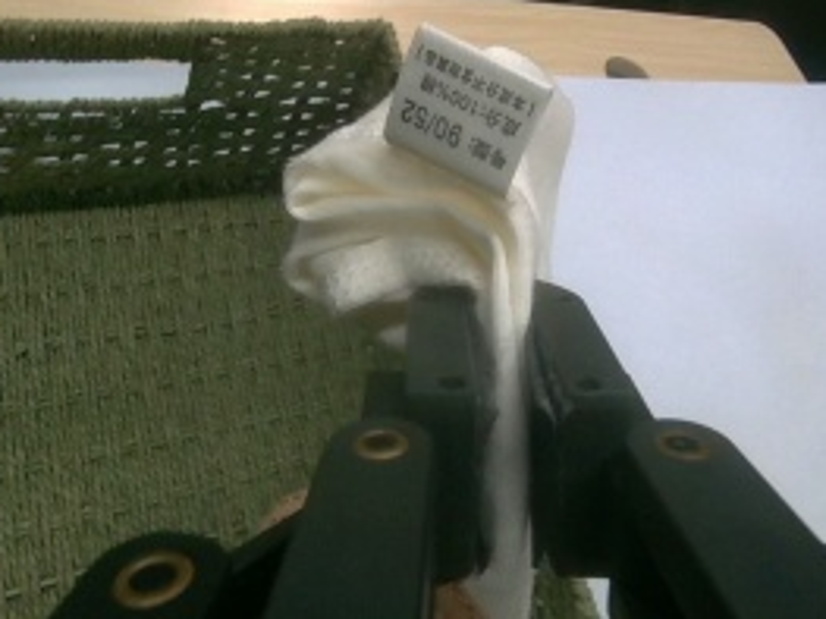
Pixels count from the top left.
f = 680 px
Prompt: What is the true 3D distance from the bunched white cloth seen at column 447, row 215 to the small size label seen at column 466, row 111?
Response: 0.016 m

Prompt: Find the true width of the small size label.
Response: 0.023 m

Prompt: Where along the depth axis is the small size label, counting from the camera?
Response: 0.101 m

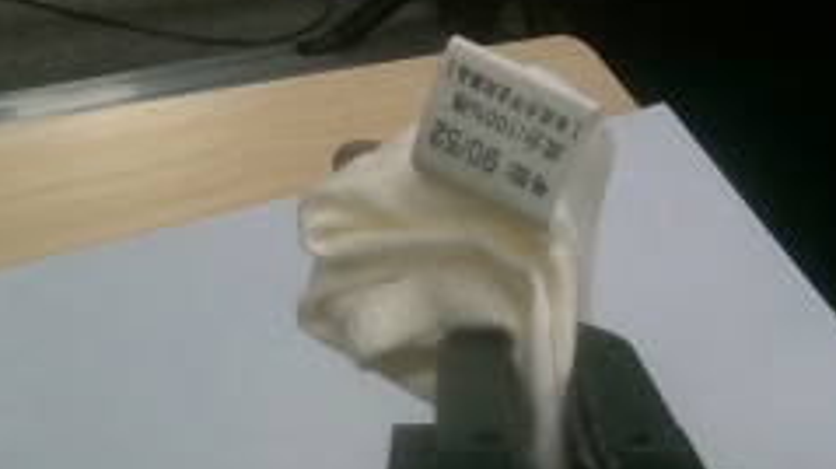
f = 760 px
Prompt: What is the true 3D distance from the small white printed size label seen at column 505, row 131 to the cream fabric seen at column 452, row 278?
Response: 0.022 m

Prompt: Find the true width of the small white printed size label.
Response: 0.023 m

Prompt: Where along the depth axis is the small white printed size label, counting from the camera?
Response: 0.101 m

